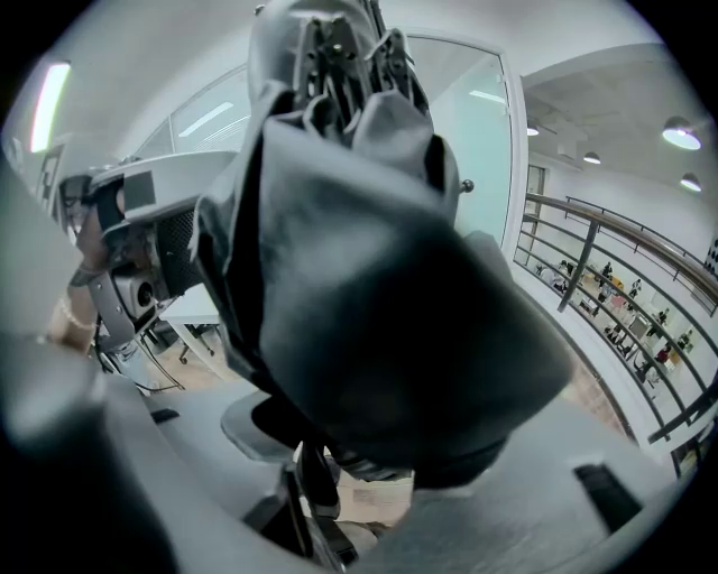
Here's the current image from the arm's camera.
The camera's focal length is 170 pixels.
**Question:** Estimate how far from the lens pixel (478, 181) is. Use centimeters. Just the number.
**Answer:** 149.4

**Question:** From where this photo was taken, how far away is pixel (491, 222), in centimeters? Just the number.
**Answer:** 148.0

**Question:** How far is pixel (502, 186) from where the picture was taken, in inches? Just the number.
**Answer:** 48.0

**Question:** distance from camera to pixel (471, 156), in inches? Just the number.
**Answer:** 57.5

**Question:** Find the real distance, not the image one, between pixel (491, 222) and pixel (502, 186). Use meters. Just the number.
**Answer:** 0.391

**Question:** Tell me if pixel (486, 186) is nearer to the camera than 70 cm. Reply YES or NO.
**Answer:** NO

